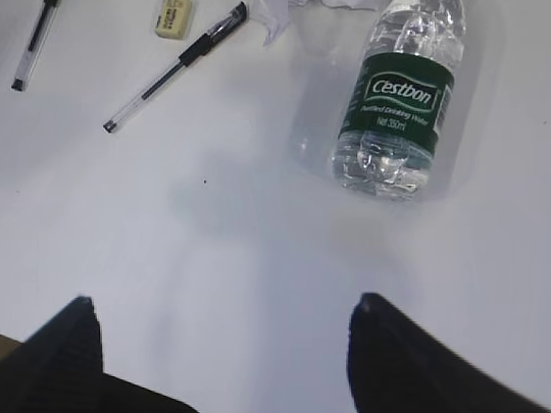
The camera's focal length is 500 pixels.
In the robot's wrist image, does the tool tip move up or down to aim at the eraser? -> Up.
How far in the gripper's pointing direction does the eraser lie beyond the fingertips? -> 33.7 cm.
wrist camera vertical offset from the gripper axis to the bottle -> Up 0.9 cm.
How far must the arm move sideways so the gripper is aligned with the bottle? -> Right 11.2 cm.
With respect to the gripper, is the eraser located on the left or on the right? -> Left.
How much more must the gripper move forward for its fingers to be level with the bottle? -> 20.5 cm.
